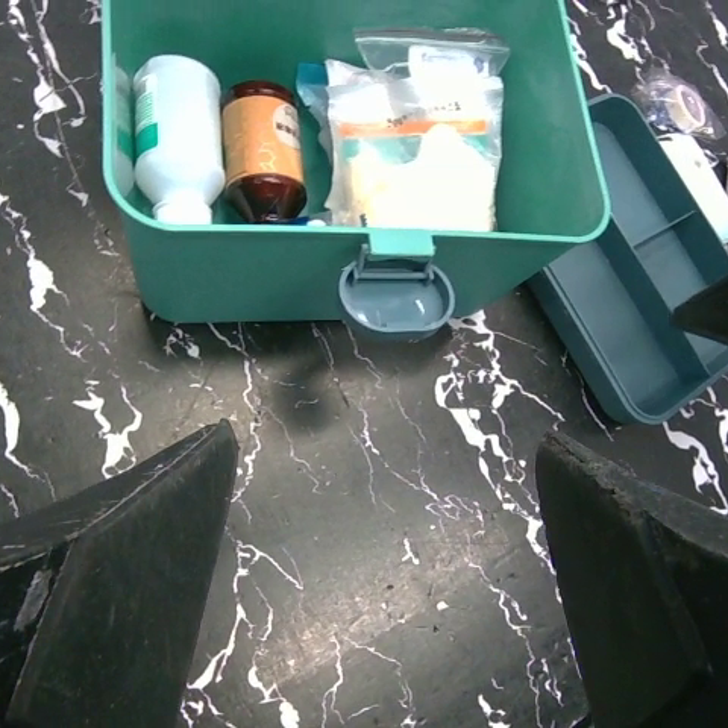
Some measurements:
Measure how far the medicine kit is from the gripper's fingertips.

142mm.

Estimate depth: the brown bottle at <264, 152>.

The camera is 313mm from the brown bottle at <264, 152>.

After a 400mm push forward along its pointing axis, is the end effector still shy of the white bottle at <173, 129>?

no

